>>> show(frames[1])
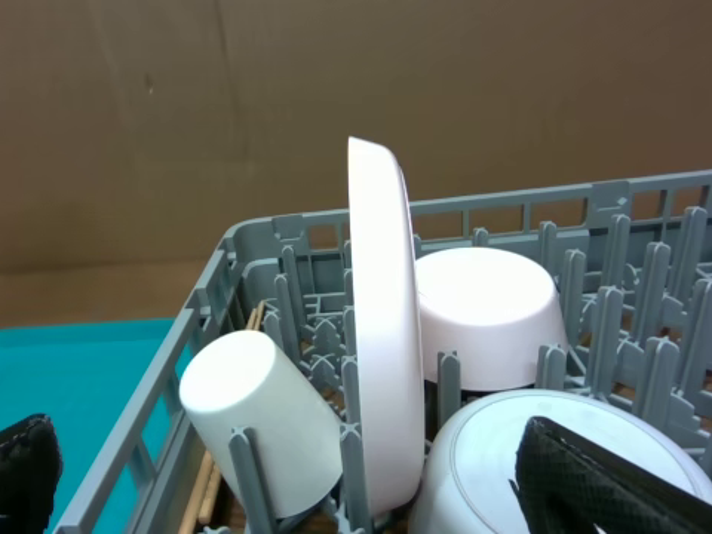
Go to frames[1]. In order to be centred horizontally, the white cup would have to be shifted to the right.
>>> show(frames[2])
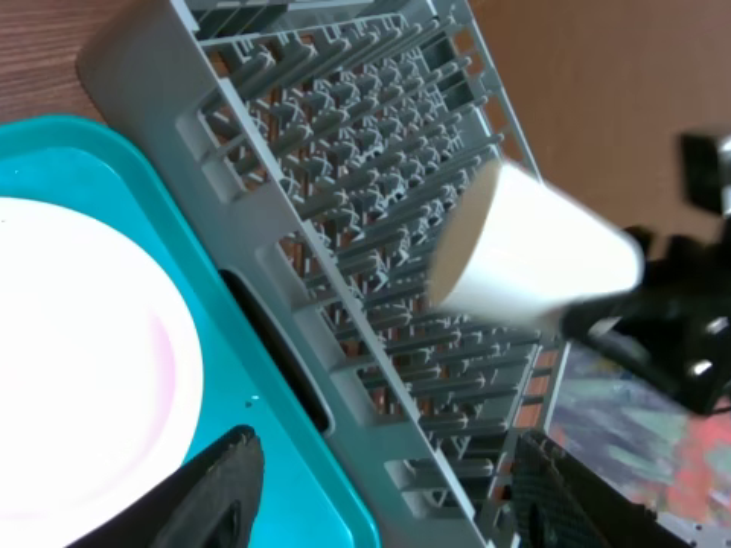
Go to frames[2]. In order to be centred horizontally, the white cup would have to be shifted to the left.
